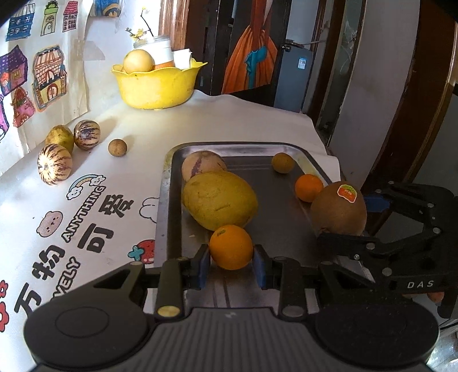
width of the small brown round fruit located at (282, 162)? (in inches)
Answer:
1.2 inches
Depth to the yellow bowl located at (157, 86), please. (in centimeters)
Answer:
34.8 centimeters
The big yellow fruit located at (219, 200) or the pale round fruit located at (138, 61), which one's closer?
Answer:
the big yellow fruit
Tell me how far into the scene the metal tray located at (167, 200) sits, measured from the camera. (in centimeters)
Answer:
20.4 centimeters
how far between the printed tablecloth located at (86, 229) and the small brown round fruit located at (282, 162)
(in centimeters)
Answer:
24.1 centimeters
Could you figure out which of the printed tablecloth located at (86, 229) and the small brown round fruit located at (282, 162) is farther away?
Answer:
the small brown round fruit
